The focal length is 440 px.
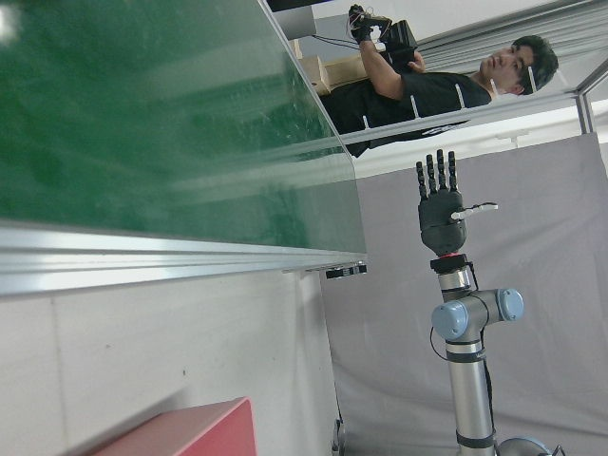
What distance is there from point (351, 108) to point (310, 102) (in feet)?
3.51

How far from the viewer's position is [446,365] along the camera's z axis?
1.42 metres

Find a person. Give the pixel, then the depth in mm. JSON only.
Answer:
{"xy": [427, 90], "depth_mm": 1616}

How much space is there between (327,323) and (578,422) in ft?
2.67

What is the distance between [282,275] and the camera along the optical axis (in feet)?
3.57

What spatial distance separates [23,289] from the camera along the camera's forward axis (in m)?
0.12

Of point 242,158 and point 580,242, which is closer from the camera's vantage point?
point 242,158

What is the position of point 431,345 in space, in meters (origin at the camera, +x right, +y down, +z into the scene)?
(0.414, 0.385, 1.439)

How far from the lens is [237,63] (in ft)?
1.14

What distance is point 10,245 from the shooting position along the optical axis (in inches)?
4.70

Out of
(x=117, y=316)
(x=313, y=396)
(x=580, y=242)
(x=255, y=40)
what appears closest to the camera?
(x=255, y=40)

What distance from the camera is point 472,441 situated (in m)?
0.93

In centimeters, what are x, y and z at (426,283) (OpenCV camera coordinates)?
(39.7, 18.3, 144.5)

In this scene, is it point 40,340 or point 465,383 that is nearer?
point 40,340

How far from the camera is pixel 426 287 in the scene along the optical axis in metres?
1.44

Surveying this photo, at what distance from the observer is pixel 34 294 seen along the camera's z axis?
126 millimetres

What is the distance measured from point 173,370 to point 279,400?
1.430 feet

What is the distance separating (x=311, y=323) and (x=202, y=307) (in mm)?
705
